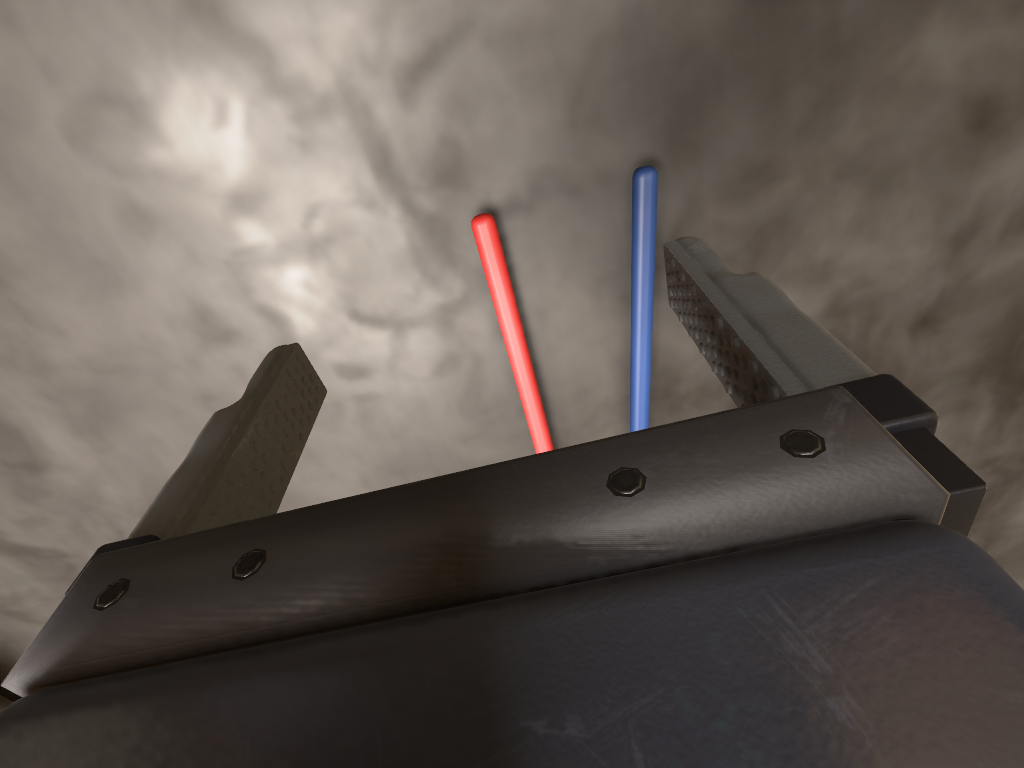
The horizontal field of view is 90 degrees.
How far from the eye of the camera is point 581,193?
20.2 centimetres

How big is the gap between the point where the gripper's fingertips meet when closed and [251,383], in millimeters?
67

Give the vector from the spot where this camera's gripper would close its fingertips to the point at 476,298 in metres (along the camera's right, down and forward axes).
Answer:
(-0.007, -0.019, 0.072)

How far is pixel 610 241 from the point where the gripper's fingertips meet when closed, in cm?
8.8

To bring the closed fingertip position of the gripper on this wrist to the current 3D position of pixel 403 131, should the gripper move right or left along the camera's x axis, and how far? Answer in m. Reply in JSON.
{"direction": "left", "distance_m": 0.031}

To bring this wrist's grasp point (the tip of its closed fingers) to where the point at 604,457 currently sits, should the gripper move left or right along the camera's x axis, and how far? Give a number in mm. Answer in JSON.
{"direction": "right", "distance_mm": 21}

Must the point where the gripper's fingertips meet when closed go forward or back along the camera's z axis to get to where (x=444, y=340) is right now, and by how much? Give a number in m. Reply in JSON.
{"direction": "forward", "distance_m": 0.084}

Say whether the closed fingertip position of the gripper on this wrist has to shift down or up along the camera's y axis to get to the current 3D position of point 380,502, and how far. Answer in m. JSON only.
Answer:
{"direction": "down", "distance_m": 0.035}

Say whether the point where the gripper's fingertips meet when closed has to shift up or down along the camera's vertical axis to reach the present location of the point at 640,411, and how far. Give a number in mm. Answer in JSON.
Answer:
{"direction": "down", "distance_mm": 33}

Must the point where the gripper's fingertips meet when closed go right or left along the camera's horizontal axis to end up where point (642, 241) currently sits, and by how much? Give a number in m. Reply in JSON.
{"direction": "right", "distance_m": 0.062}

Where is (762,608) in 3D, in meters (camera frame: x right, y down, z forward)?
(0.022, 0.020, 0.045)

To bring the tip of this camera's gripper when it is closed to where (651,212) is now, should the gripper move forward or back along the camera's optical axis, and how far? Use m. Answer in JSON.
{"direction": "forward", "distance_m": 0.045}

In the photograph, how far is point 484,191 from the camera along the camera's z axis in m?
0.200

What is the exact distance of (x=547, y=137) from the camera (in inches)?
7.49

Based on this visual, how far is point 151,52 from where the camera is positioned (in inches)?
6.69

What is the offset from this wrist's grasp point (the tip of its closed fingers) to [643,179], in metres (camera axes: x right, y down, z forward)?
(0.059, -0.059, 0.038)

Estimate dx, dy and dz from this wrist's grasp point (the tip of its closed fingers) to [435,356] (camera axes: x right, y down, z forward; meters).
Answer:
(-0.028, 0.006, 0.088)

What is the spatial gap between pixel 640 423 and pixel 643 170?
124 millimetres
